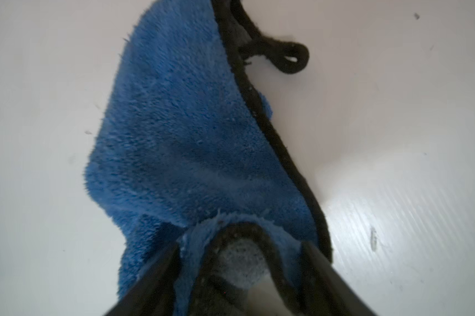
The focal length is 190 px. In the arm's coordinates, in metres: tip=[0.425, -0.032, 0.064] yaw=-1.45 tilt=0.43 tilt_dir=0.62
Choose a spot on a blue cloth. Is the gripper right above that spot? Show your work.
Blue cloth: pixel (184, 160)
Spot straight below the gripper: (254, 210)
Gap right in the picture: about -0.035 m
Gap up in the picture: about 0.042 m
Picture right, in the arm's axes = (cos(yaw), sin(yaw)) = (cos(-1.45), sin(-1.45)) = (0.121, -0.993)
Picture up, in the arm's axes = (-sin(yaw), cos(yaw)) = (0.993, 0.121)
Move = gap right * picture right + gap up * picture up = -0.035 * (0.121, -0.993) + 0.042 * (0.993, 0.121) = (0.037, 0.040) m
New position = tip + move = (0.425, -0.032) + (0.037, 0.040) = (0.462, 0.008) m
Length of the move = sqrt(0.037^2 + 0.040^2) = 0.054 m
Lined up (within 0.02 m)? 0.054 >= 0.02, so no
